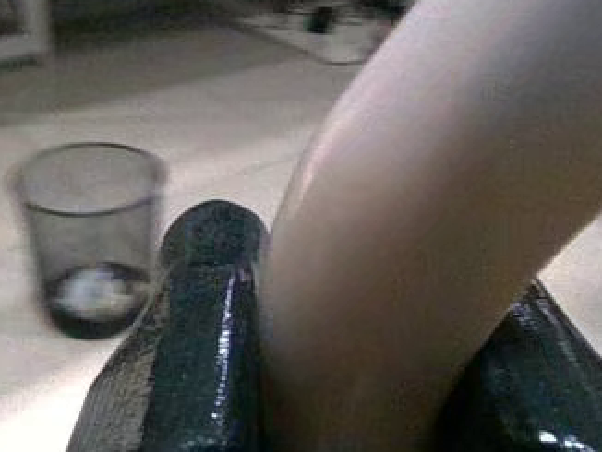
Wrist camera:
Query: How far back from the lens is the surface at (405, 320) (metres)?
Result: 0.062
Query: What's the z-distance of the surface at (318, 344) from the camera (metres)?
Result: 0.065
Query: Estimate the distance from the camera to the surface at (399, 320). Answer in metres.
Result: 0.062
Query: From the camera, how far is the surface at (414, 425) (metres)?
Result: 0.068
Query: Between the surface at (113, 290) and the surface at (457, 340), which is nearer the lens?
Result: surface at (457, 340)
